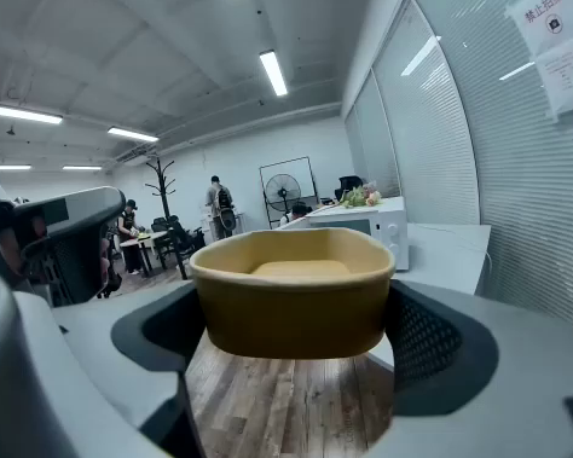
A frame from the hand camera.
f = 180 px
**What is the true 3D distance from point (311, 148) to point (345, 145) (m)?**
About 0.90 meters apart.

**what depth is point (343, 167) at
I need it in m.**
It's 4.45 meters away.

**What's the camera depth reading for point (300, 208) (m)?**
Close to 2.78 meters.

**Depth-wise, point (185, 73) or point (275, 297): which comes first?**
I'd say point (275, 297).

